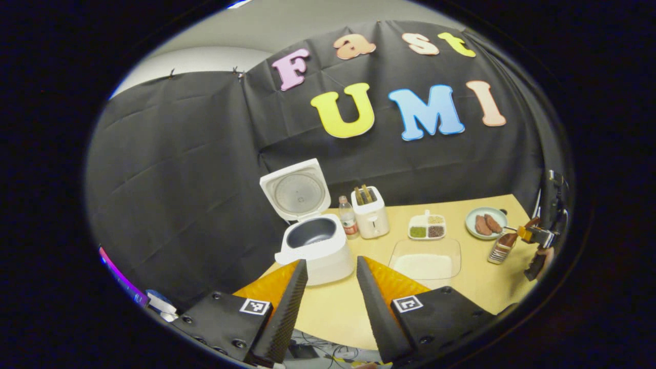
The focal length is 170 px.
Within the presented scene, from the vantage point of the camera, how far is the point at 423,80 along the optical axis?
0.589 meters

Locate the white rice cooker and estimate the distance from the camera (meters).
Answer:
[319,251], 0.480 meters

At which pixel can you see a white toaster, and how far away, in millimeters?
(369,213), 675 millimeters

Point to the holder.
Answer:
(500, 250)

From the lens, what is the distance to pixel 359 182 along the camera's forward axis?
1.067 meters

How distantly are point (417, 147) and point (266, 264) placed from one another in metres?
1.368

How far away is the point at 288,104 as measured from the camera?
3.266 ft

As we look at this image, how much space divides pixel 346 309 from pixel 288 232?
45.3cm

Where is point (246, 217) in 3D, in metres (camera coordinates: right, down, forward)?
(-0.578, 0.234, 1.029)

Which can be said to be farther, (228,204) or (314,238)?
(228,204)

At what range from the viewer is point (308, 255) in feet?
1.555

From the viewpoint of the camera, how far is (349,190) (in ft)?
3.696

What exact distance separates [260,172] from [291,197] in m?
0.623

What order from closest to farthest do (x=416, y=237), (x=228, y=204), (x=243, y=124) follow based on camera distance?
1. (x=416, y=237)
2. (x=228, y=204)
3. (x=243, y=124)

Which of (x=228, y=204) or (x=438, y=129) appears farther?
(x=228, y=204)

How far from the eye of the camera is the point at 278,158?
1.220 m

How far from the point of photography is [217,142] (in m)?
0.905

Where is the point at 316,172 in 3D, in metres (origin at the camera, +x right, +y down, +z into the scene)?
(-0.049, -0.073, 0.668)

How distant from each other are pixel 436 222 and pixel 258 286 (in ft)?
2.616

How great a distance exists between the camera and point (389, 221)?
0.821 metres

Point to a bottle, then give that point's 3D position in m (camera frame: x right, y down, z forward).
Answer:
[348,218], at (0.092, 0.157, 0.743)
